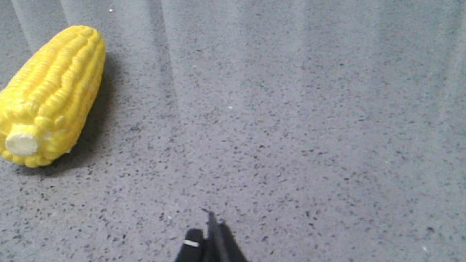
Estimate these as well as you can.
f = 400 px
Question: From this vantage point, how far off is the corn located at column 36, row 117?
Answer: ~214mm.

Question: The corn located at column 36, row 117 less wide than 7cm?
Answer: Yep.

